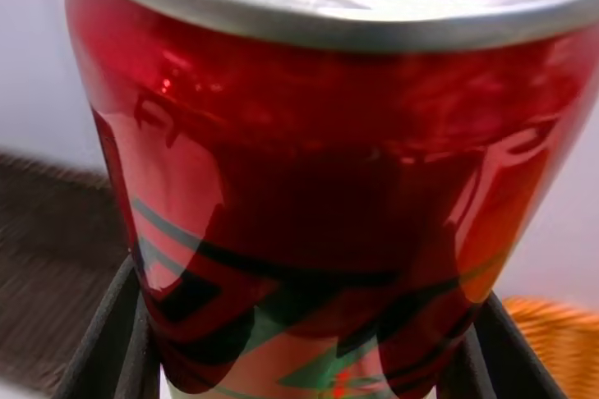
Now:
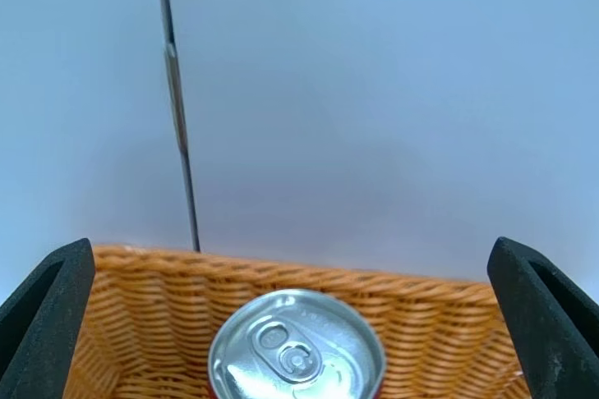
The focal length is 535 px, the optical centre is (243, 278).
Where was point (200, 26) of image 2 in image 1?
out of view
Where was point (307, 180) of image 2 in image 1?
out of view
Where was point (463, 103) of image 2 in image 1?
out of view
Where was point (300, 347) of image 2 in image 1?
out of view
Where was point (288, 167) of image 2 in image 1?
out of view
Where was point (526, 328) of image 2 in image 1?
on the gripper
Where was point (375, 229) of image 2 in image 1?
out of view
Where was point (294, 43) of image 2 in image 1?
out of view
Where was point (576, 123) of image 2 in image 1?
out of view
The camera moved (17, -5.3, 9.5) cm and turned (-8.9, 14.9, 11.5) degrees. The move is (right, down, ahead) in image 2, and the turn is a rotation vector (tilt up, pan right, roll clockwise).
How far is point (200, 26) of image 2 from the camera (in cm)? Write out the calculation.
Match in image 1: out of view, so can't triangulate
Depth by eye ≈ 19.1 cm
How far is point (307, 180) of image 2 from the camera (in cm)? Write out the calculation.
Match in image 1: out of view, so can't triangulate
Depth by eye ≈ 24.3 cm
